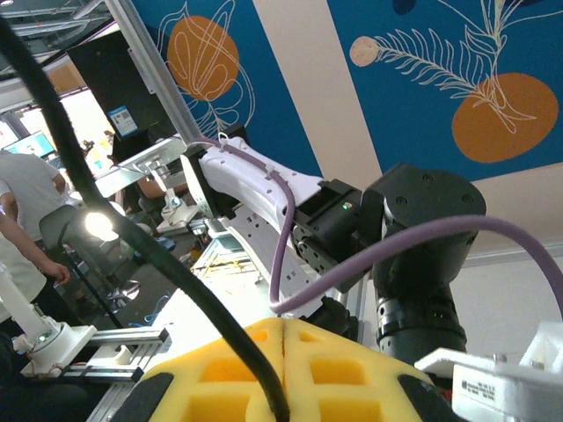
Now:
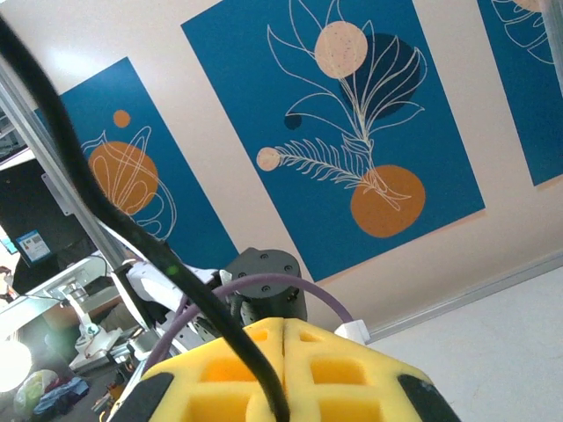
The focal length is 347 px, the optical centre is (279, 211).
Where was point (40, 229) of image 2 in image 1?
[129, 105]
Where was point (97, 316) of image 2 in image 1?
[180, 190]
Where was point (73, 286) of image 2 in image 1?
[157, 163]
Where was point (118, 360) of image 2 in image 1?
[195, 232]
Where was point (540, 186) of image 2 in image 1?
out of view
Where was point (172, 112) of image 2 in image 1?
out of view
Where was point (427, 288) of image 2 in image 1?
[521, 227]
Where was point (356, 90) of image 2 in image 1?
out of view
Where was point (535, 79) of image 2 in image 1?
out of view
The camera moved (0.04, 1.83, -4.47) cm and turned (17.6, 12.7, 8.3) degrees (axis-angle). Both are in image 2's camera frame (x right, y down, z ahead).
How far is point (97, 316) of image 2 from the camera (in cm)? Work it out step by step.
In image 1: (180, 190)
Lens distortion: small
Without the rotation = (180, 190) rotated by (-17.6, -12.7, -8.3) degrees = (90, 325)
Disparity in y = 325 − 316 = 9 px, too small to triangulate
Depth ≈ 131.8 cm
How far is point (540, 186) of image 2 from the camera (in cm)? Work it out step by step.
In image 1: out of view, so can't triangulate
Depth ≈ 73.5 cm
